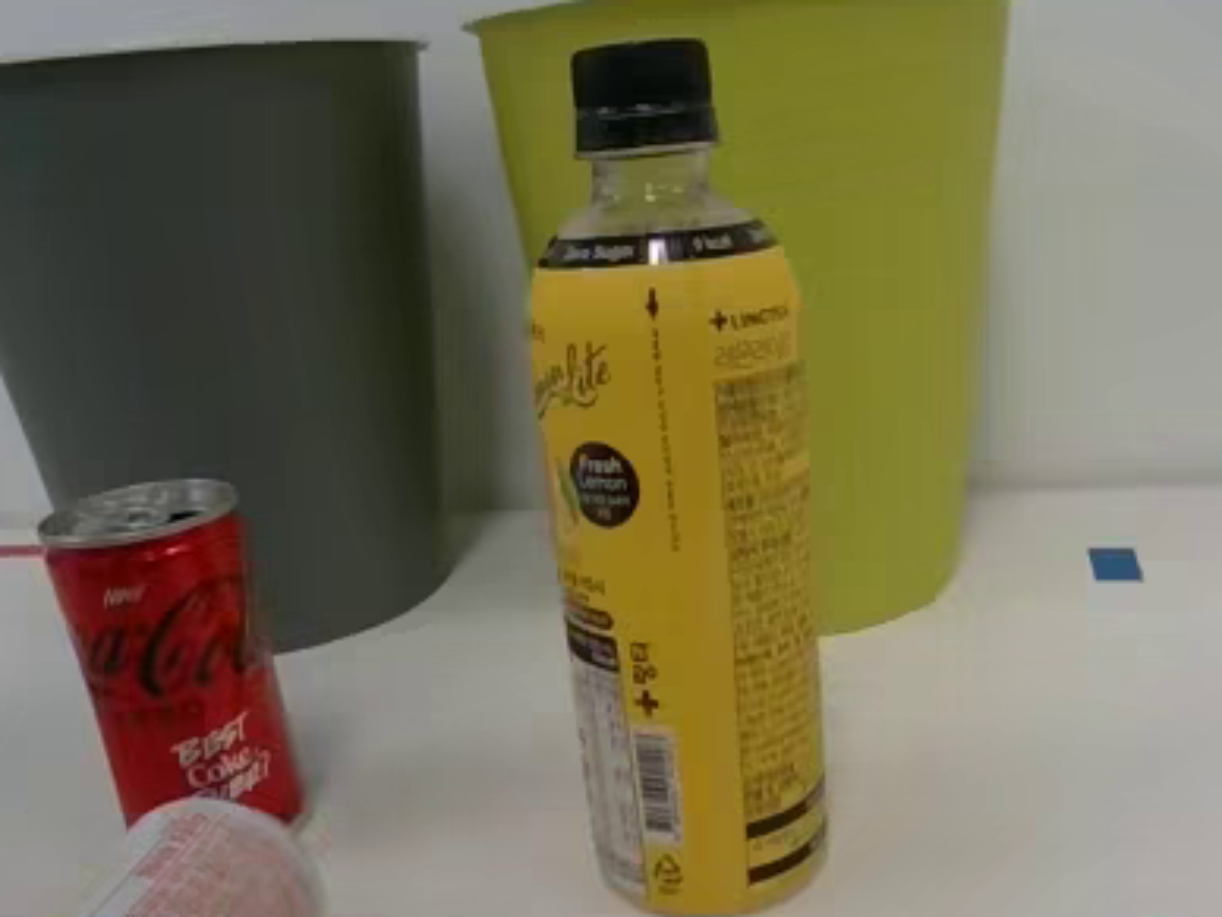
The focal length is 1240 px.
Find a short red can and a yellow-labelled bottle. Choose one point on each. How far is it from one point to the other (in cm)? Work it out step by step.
Short red can: at (162, 616), depth ~ 32.9 cm
Yellow-labelled bottle: at (666, 348), depth ~ 25.8 cm
Offset across the image ~ 14.6 cm
Depth offset = 32.9 - 25.8 = 7.1 cm
Total distance = sqrt(offset across the image**2 + depth offset**2) = sqrt(14.6**2 + 7.1**2) = 16.2 cm
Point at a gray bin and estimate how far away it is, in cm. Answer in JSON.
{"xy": [256, 272], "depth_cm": 44.8}
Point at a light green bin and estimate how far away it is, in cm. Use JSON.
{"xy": [870, 130], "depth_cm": 39.9}
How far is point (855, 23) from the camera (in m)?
0.381
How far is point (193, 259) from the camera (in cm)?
43.7
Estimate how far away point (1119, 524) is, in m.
0.561
